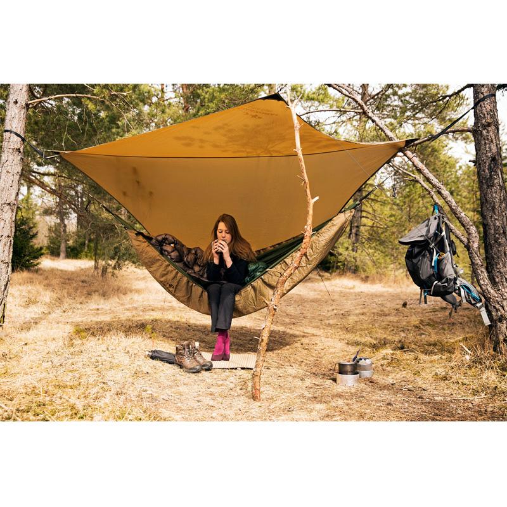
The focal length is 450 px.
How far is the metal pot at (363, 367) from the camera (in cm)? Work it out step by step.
Endpoints: (364, 357), (364, 378)
Actual size: about 12.0 cm
Size in the image = 378 - 357 = 21 px
Distance = focal length * actual size / size in the image = 450 * 12.0 / 21 = 257.1 cm
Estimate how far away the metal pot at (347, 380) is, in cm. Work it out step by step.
Endpoints: (335, 379), (358, 380)
Actual size: about 11.9 cm
Size in the image = sqrt((358 - 335)^2 + (380 - 379)^2) = 23 px
Distance = focal length * actual size / size in the image = 450 * 11.9 / 23 = 232.8 cm
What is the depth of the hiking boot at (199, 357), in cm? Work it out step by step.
Endpoints: (189, 341), (209, 370)
Actual size: about 20.2 cm
Size in the image = sqrt((209 - 189)^2 + (370 - 341)^2) = 35 px
Distance = focal length * actual size / size in the image = 450 * 20.2 / 35 = 259.7 cm
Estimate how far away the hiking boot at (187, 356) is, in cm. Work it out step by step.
Endpoints: (178, 344), (194, 373)
Actual size: about 18.7 cm
Size in the image = sqrt((194 - 178)^2 + (373 - 344)^2) = 33 px
Distance = focal length * actual size / size in the image = 450 * 18.7 / 33 = 255.0 cm
